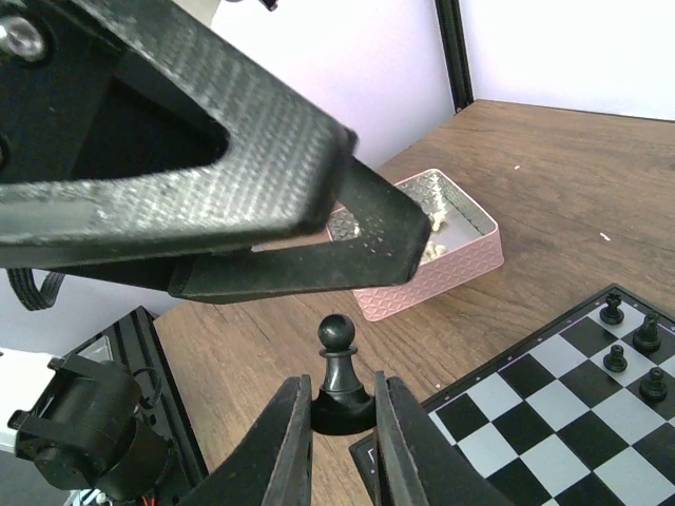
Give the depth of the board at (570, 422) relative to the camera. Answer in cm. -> around 30.1 centimeters
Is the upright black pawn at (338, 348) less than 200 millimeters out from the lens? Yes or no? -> yes
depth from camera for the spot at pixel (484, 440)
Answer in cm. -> around 31.2 centimeters
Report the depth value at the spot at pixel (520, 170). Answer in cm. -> around 57.8 centimeters
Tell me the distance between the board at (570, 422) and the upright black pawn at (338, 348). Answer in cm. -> around 29.4 centimeters
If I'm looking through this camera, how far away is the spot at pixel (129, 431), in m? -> around 0.360 meters
